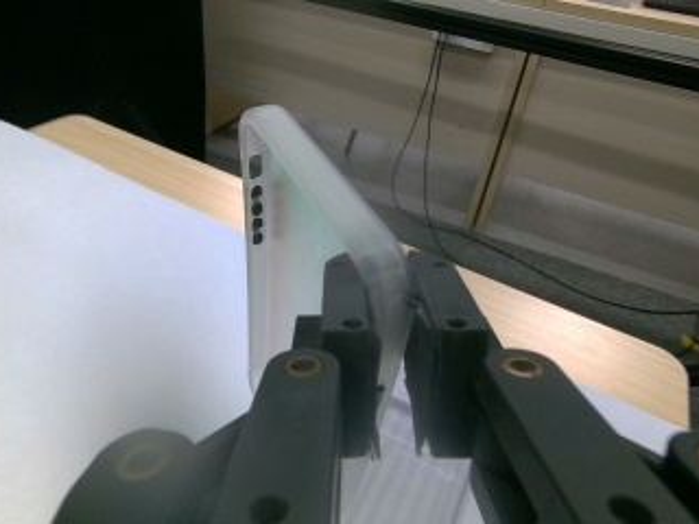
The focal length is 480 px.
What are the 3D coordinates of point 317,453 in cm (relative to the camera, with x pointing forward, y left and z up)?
(5.0, 0.3, -2.0)

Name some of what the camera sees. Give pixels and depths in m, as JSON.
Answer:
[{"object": "lid", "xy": [304, 252], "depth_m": 0.141}]

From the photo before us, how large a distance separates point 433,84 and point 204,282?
1184 millimetres

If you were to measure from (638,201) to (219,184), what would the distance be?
1249 mm

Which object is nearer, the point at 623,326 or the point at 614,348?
the point at 614,348

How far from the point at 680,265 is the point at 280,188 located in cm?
183.2

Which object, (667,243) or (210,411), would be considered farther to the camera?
(667,243)

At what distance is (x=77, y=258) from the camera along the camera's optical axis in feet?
1.36

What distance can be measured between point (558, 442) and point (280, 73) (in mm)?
1697

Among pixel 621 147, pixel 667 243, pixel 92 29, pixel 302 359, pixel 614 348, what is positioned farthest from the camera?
pixel 667 243

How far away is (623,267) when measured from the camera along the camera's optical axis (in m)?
1.58

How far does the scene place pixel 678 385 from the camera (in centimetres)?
39.7

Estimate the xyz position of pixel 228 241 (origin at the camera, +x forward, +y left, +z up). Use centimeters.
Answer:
(44.7, 11.4, 2.0)

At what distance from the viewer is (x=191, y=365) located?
0.34 meters

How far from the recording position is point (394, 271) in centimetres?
8.3

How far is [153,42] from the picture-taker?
1.18 m

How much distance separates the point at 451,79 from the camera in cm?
136.8

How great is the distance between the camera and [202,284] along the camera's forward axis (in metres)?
0.40
